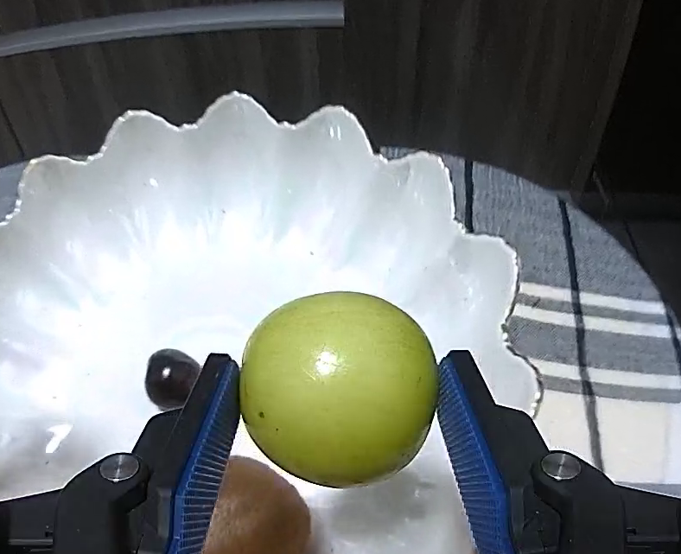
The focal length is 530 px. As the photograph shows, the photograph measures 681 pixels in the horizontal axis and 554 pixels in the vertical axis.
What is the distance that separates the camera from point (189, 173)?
297mm

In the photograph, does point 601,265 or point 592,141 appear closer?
point 601,265

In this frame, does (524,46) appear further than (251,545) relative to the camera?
Yes

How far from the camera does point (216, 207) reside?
0.989ft

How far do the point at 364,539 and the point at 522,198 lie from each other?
0.237m

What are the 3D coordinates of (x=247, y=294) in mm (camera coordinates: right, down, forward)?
(-51, 10, 289)

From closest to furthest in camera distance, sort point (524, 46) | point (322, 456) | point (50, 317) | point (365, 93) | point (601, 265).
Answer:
point (322, 456), point (50, 317), point (601, 265), point (524, 46), point (365, 93)

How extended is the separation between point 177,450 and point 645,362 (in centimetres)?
26.1

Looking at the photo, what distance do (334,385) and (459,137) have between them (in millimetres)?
764

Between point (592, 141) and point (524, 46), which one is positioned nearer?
point (524, 46)

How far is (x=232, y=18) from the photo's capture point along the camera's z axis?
0.642 meters

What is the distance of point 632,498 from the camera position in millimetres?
72

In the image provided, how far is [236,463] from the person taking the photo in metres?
0.185

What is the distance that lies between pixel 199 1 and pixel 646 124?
62.2cm

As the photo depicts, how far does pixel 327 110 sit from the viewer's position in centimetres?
27.7

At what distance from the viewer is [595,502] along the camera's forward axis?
68 millimetres

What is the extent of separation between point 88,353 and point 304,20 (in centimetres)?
54.4

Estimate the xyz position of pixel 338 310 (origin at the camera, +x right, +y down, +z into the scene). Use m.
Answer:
(0.000, 0.007, 0.109)

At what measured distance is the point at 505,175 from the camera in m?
0.349

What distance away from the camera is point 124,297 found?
0.936ft

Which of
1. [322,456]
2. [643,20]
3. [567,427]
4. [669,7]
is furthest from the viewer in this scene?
[643,20]

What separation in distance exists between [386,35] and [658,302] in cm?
53.0

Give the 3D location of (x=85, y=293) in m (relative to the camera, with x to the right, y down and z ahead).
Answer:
(-0.144, 0.012, 0.279)
